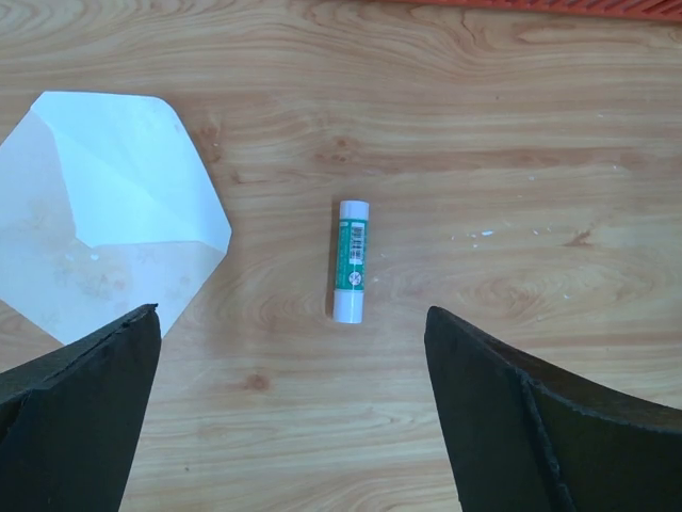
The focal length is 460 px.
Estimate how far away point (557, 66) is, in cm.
34.3
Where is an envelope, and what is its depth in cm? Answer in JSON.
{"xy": [85, 228], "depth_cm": 30.7}
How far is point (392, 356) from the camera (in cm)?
32.9
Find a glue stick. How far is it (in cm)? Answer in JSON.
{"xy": [355, 208], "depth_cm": 30.8}
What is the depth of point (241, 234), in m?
0.318
